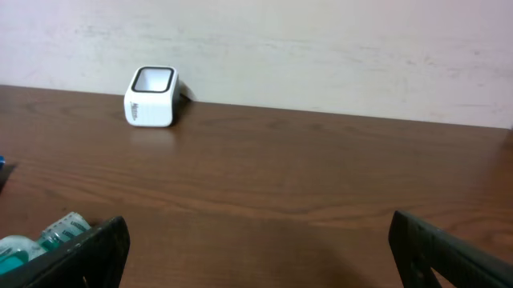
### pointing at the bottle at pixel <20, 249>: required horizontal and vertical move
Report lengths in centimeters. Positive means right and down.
[-20.4, +10.7]

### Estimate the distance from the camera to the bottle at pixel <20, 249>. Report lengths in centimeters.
22.5

